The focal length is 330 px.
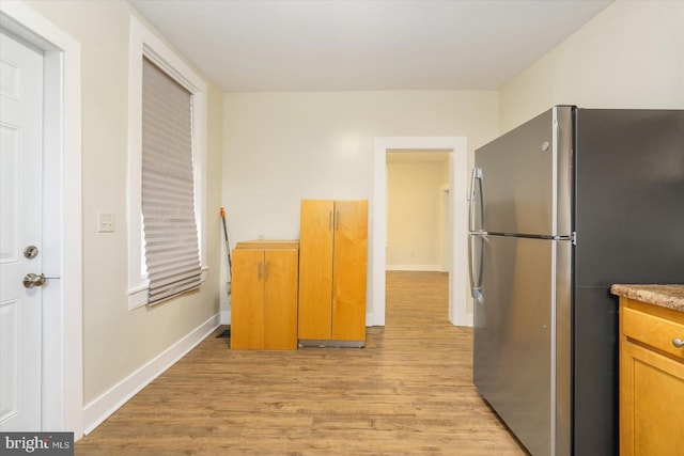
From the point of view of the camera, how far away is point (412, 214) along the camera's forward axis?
842cm

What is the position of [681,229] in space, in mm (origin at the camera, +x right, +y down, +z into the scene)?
(1442, 5, 1385)

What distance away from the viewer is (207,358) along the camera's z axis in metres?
2.84

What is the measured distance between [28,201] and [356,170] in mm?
2820

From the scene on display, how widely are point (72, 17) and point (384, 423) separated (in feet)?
9.37

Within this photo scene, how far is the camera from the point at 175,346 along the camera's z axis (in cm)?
277

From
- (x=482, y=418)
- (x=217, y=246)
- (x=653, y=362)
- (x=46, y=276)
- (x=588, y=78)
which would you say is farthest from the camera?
(x=217, y=246)

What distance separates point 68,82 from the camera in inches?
66.5

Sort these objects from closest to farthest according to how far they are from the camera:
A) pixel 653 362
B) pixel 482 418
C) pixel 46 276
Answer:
pixel 653 362 → pixel 46 276 → pixel 482 418

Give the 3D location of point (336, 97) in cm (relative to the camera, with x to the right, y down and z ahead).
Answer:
(-7, -151, 378)

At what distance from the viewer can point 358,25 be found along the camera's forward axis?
245 centimetres

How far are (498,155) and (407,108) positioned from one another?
2.11 m

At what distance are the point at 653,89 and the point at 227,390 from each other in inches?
130

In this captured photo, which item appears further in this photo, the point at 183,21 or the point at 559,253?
the point at 183,21

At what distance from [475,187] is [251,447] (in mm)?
2031

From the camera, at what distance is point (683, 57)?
174 centimetres

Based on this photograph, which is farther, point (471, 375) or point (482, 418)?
point (471, 375)

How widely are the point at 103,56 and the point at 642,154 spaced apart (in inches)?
113

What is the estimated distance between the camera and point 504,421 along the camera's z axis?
1858 millimetres

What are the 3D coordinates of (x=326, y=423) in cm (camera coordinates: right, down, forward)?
(-9, 116, 193)

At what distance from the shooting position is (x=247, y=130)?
12.5 feet

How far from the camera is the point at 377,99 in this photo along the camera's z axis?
3.76 metres

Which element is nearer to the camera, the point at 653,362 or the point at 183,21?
the point at 653,362
